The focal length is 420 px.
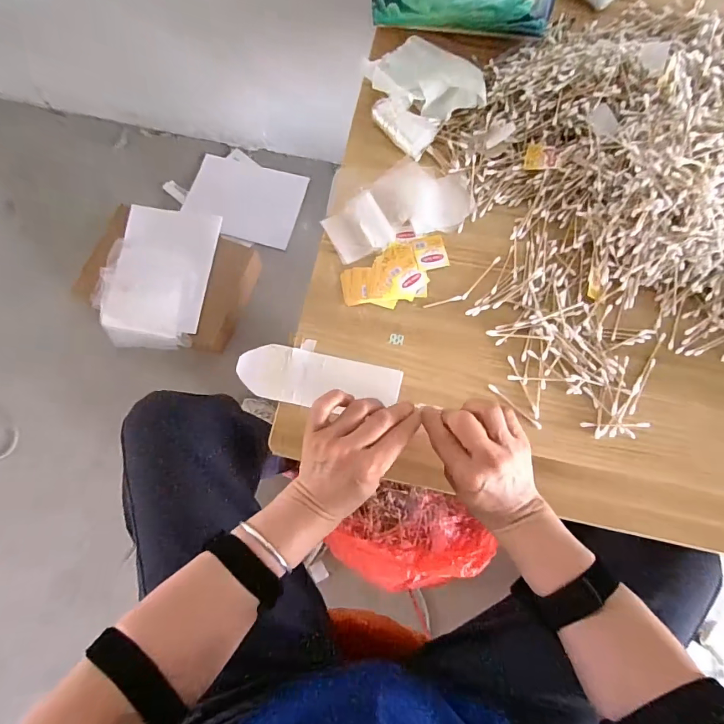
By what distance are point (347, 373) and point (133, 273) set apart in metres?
0.98

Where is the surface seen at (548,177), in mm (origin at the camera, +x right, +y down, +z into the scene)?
(237, -233, 536)

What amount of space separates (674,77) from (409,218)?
353mm

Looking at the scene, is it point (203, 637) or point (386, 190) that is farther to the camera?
point (386, 190)

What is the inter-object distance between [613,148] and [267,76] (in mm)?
1106

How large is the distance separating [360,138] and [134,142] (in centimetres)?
138.1

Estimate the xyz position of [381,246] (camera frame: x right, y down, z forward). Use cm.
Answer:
(2.5, -14.7, 53.8)

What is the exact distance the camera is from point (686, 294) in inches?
20.43

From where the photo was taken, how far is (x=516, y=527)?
1.204 feet

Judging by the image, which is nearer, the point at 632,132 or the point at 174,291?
the point at 632,132

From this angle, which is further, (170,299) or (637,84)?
(170,299)

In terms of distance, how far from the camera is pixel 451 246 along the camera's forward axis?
0.55 meters

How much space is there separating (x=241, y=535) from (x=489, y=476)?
215 millimetres

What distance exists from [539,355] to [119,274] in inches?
47.20

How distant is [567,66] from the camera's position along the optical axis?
539 millimetres

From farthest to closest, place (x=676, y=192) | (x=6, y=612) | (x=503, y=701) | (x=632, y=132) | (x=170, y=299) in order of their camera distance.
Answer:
(x=6, y=612) > (x=170, y=299) > (x=632, y=132) > (x=676, y=192) > (x=503, y=701)

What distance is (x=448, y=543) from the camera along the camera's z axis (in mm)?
857

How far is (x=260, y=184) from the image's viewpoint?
4.225 feet

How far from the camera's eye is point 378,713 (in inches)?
16.21

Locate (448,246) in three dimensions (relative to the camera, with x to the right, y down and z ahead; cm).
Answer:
(11.3, -15.1, 54.8)

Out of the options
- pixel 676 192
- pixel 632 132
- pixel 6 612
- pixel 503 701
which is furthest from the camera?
pixel 6 612

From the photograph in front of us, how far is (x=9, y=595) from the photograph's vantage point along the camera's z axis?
1359 millimetres

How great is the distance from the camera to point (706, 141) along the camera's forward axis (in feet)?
1.44
